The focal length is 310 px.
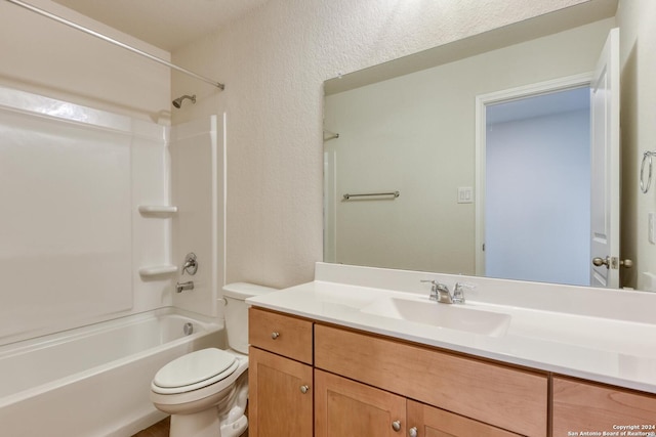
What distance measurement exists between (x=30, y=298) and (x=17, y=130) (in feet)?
3.17

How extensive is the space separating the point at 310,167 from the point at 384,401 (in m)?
1.18

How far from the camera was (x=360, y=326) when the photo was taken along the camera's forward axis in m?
0.97

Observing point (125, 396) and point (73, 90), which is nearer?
point (125, 396)

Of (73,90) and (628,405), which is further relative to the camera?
(73,90)

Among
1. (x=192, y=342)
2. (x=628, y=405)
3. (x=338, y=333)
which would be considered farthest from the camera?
(x=192, y=342)

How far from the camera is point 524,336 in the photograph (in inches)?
34.4

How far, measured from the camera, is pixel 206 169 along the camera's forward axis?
2188 millimetres

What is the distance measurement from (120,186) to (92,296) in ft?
2.50

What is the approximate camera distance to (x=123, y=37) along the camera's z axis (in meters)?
2.24

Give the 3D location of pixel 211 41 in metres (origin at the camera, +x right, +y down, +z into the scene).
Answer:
(-0.84, -1.28, 2.21)

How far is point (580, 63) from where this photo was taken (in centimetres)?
108

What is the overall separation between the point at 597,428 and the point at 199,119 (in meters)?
2.52

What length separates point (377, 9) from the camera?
147 centimetres

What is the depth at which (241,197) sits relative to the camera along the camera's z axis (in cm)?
203

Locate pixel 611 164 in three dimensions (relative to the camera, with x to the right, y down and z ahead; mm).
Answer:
(946, -181, 1021)

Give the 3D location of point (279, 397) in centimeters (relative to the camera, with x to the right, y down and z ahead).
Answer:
(-18, 68, 116)

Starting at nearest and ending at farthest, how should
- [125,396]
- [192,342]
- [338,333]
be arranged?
[338,333]
[125,396]
[192,342]

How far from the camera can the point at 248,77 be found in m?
1.99

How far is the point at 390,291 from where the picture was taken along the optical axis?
4.59ft

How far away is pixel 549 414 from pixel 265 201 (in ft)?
5.23

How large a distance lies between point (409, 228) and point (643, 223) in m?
0.77
